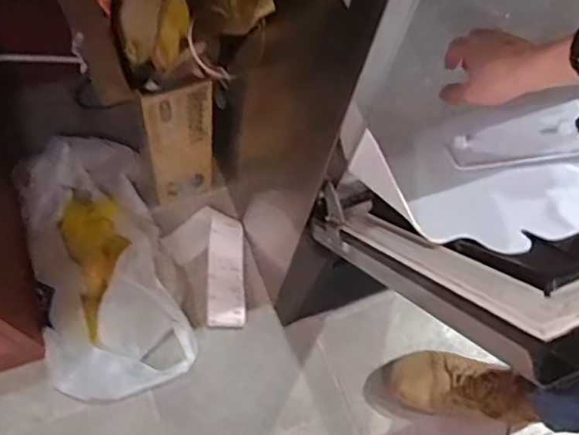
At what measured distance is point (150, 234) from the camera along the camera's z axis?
91.7 cm

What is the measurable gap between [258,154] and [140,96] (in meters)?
0.321

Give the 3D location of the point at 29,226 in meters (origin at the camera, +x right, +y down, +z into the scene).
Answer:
(-0.422, 0.014, 0.909)

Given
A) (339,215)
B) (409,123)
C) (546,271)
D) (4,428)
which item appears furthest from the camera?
(4,428)

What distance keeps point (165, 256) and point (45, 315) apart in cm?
20.2

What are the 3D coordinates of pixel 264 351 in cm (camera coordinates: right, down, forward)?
(-4.1, 21.5, 91.8)

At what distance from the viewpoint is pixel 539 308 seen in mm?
332

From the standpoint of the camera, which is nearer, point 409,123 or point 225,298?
point 409,123

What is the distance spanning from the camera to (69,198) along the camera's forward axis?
918 mm

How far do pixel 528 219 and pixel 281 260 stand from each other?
1.914ft

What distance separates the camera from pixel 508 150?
535mm

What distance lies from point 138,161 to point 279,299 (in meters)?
0.338

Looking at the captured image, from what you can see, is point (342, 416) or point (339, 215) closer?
point (339, 215)

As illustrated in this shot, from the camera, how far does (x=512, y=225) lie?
44.1 centimetres

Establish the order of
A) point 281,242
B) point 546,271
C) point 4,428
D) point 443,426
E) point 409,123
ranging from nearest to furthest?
1. point 546,271
2. point 409,123
3. point 4,428
4. point 443,426
5. point 281,242

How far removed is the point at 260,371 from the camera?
910 millimetres

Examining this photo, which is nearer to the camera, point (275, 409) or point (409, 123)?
point (409, 123)

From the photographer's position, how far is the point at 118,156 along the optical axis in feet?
3.144

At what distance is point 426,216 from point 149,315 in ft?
1.782

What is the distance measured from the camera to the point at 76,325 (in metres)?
0.831

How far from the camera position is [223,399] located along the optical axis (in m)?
0.895

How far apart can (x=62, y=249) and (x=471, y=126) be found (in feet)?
2.068

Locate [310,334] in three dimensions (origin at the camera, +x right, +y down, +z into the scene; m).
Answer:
(0.034, 0.192, 0.941)
